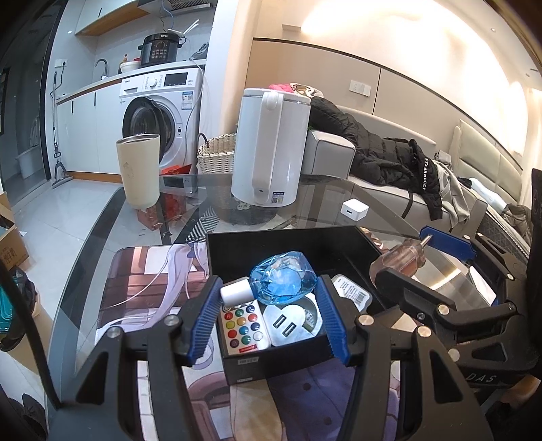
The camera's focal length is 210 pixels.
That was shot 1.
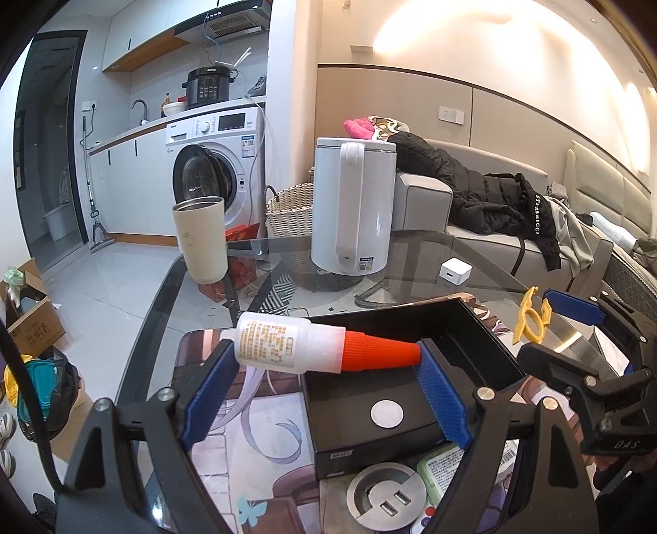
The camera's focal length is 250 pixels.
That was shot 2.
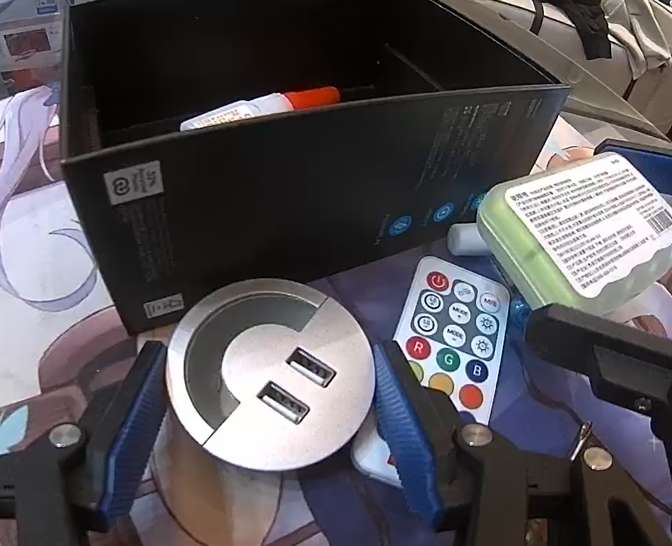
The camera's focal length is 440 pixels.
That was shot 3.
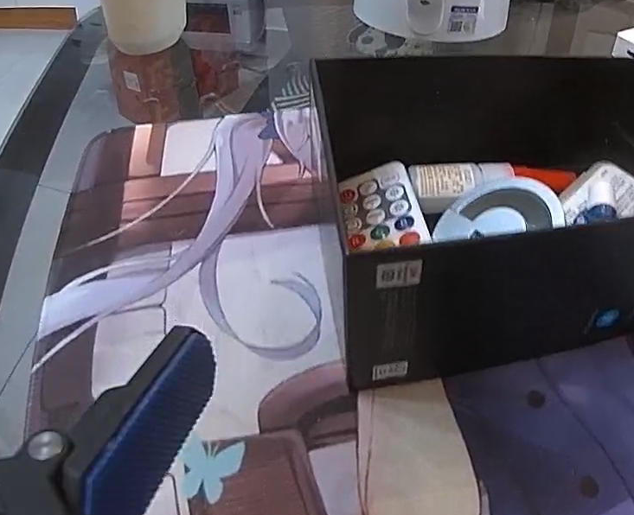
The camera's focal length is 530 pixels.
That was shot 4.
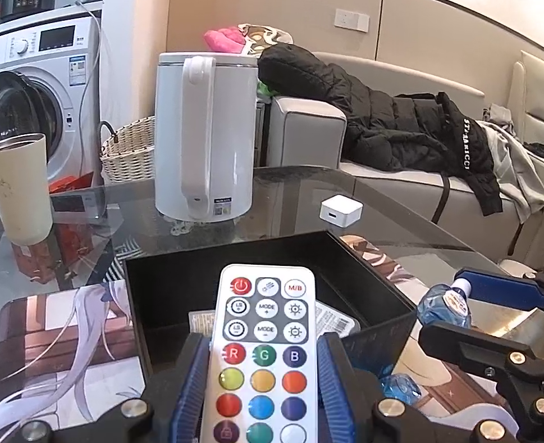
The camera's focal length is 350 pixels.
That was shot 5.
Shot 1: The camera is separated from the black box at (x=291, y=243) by 8.6 inches.
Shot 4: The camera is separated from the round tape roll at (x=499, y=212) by 8.0 inches.
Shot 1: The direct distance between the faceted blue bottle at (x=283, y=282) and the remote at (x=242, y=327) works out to 3.4 inches.
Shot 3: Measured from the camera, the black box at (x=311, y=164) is 4.3 inches away.
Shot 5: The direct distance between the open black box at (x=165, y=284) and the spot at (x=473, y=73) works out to 79.3 inches.
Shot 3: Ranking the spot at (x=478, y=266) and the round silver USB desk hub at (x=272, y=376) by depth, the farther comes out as the spot at (x=478, y=266).
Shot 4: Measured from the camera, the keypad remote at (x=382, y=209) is 9.2 inches away.
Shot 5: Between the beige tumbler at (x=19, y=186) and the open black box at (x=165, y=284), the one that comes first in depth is the open black box.
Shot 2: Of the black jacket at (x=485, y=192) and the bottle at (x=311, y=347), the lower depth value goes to the bottle.
